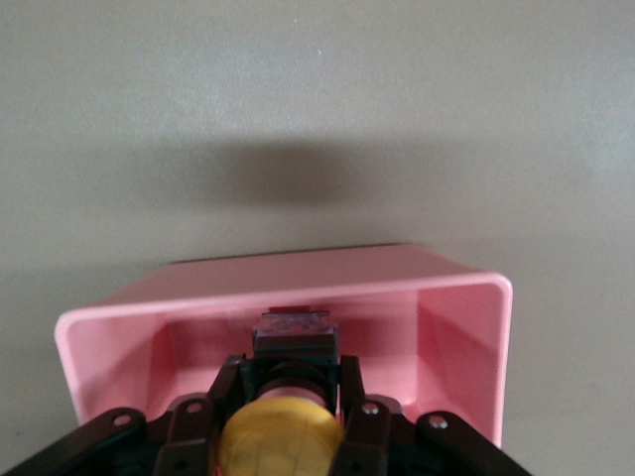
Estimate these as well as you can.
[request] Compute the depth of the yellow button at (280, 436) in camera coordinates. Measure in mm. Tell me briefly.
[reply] The yellow button at (280, 436) is at a depth of 104 millimetres.
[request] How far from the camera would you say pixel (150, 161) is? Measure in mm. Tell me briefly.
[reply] From the lens, pixel (150, 161) is about 173 millimetres away.
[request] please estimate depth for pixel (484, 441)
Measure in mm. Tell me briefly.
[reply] Measured from the camera, pixel (484, 441) is 100 millimetres away.
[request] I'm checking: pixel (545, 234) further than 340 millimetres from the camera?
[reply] no
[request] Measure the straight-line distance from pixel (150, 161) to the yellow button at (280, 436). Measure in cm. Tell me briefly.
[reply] The yellow button at (280, 436) lies at a distance from pixel (150, 161) of about 13.1 centimetres.
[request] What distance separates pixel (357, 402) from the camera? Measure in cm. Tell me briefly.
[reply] Pixel (357, 402) is at a depth of 12.0 centimetres.
